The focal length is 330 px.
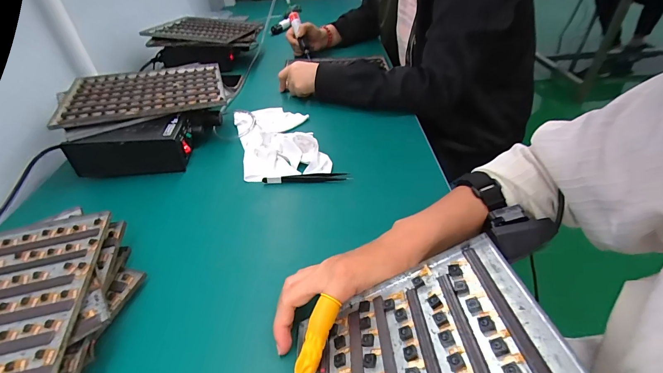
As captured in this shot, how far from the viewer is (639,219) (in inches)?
9.46

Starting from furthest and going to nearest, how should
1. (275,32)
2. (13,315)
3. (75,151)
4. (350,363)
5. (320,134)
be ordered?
(275,32), (320,134), (75,151), (13,315), (350,363)

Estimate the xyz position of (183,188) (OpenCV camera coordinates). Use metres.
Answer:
(-0.214, 0.003, 0.472)

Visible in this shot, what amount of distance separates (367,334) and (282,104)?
0.552m

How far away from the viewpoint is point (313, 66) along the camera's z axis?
643 mm

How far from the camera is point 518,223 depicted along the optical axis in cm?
31.0

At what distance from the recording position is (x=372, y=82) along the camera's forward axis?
23.46 inches

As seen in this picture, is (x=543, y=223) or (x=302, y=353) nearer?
(x=302, y=353)

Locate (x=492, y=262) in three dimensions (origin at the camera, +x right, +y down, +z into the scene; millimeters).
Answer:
(118, 56, 240)

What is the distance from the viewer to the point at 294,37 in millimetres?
852

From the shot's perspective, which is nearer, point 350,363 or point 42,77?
point 350,363

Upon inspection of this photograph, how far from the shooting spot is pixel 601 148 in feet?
0.899

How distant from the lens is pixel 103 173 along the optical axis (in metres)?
0.493

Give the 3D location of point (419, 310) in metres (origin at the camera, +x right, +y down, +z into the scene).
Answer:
(0.065, 0.092, 0.242)

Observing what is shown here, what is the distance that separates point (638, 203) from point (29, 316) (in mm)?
484

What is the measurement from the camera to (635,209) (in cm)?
24.0

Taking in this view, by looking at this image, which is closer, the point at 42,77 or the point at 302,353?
the point at 302,353

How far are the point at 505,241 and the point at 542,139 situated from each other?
120 millimetres

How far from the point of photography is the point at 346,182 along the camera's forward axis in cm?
46.2

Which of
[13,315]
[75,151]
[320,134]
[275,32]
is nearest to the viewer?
[13,315]

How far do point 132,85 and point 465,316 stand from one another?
0.637 meters

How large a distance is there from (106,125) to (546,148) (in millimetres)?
574

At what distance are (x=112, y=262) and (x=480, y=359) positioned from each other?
1.122 feet
